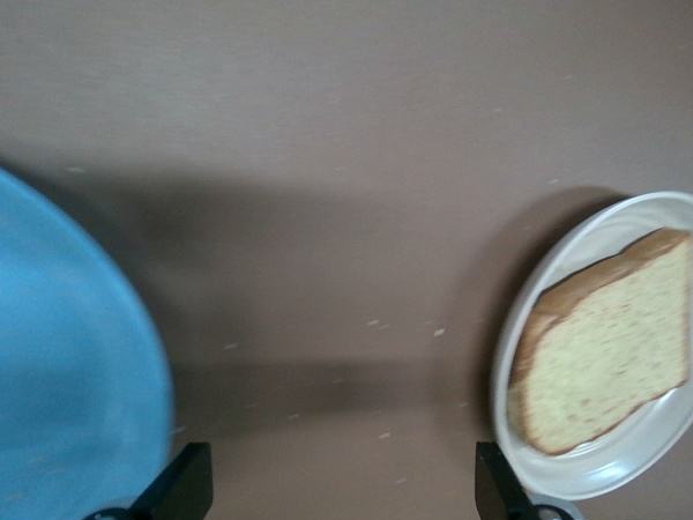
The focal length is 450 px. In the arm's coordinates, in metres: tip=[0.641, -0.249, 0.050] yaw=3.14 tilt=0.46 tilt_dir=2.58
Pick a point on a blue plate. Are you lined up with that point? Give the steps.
Blue plate: pixel (86, 386)
Going straight down, the gripper lands at: (306, 379)
Error right in the picture ≈ -0.085 m
Error up in the picture ≈ 0.025 m
Picture right, in the arm's axes = (cos(yaw), sin(yaw)) = (cos(3.14), sin(3.14)) = (-1.000, 0.002)
Picture up, in the arm's axes = (-sin(yaw), cos(yaw)) = (-0.002, -1.000)
Move = error right × picture right + error up × picture up = -0.085 × (-1.000, 0.002) + 0.025 × (-0.002, -1.000) = (0.085, -0.025) m
Target = tip + move = (0.641, -0.249) + (0.085, -0.025) = (0.726, -0.274) m
Length of the move = √(0.085² + (-0.025)²) = 0.089 m
Lined up (within 0.02 m)? 0.089 ≥ 0.02, so no
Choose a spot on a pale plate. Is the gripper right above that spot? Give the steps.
Pale plate: pixel (598, 467)
Going straight down, the gripper lands at: (306, 379)
Error right in the picture ≈ 0.191 m
Error up in the picture ≈ -0.107 m
Picture right, in the arm's axes = (cos(yaw), sin(yaw)) = (cos(3.14), sin(3.14)) = (-1.000, 0.002)
Picture up, in the arm's axes = (-sin(yaw), cos(yaw)) = (-0.002, -1.000)
Move = error right × picture right + error up × picture up = 0.191 × (-1.000, 0.002) + (-0.107) × (-0.002, -1.000) = (-0.191, 0.107) m
Target = tip + move = (0.641, -0.249) + (-0.191, 0.107) = (0.450, -0.142) m
Length of the move = √((-0.191)² + 0.107²) = 0.219 m
Lined up (within 0.02 m)? 0.219 ≥ 0.02, so no
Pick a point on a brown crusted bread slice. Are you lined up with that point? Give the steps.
Brown crusted bread slice: pixel (604, 343)
Going straight down, the gripper lands at: (306, 379)
Error right in the picture ≈ 0.171 m
Error up in the picture ≈ -0.008 m, after correcting for the viewing angle (in raw pixels, the point is above the landing spot)
Picture right, in the arm's axes = (cos(yaw), sin(yaw)) = (cos(3.14), sin(3.14)) = (-1.000, 0.002)
Picture up, in the arm's axes = (-sin(yaw), cos(yaw)) = (-0.002, -1.000)
Move = error right × picture right + error up × picture up = 0.171 × (-1.000, 0.002) + (-0.008) × (-0.002, -1.000) = (-0.171, 0.008) m
Target = tip + move = (0.641, -0.249) + (-0.171, 0.008) = (0.470, -0.241) m
Length of the move = √((-0.171)² + 0.008²) = 0.171 m
Lined up (within 0.02 m)? 0.171 ≥ 0.02, so no
